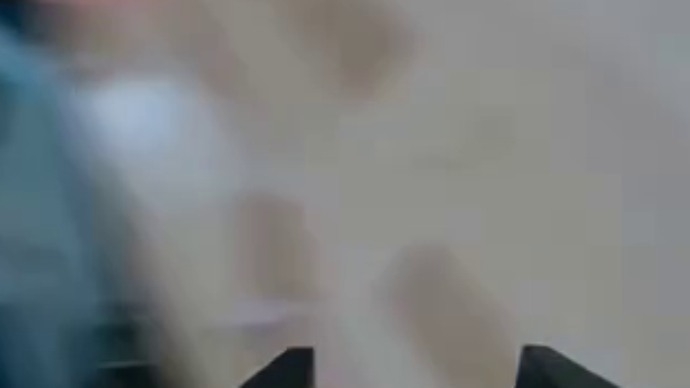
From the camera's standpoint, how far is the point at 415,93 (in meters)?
0.33

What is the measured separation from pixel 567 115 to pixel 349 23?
0.461ft

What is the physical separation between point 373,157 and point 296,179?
0.05 m

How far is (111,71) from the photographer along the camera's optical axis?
1.829 ft

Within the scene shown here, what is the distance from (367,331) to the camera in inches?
12.56

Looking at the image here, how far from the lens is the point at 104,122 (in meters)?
0.55

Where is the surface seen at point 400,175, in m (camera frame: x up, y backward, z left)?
(0.008, -0.325, -0.025)

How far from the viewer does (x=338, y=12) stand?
38.0 centimetres

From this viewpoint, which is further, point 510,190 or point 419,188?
point 419,188

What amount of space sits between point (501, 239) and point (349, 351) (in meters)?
0.09

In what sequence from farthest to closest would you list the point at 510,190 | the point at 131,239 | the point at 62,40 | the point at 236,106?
the point at 62,40 → the point at 131,239 → the point at 236,106 → the point at 510,190

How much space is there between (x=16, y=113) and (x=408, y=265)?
513mm

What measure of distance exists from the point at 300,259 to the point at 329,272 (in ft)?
0.07

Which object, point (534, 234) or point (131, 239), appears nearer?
point (534, 234)

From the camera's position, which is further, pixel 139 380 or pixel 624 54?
pixel 139 380

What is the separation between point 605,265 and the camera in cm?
24.8

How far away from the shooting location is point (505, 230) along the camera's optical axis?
0.28 meters

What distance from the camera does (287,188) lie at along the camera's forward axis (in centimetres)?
38.0

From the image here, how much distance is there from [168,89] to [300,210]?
174 mm

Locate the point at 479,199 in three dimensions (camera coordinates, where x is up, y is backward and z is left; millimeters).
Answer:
(-3, -292, -55)

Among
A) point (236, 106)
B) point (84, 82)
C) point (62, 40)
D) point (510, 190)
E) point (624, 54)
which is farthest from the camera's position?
point (62, 40)

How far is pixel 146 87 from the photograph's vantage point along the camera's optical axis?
0.51 meters

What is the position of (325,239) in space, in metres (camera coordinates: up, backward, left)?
(-0.023, -0.351, 0.010)
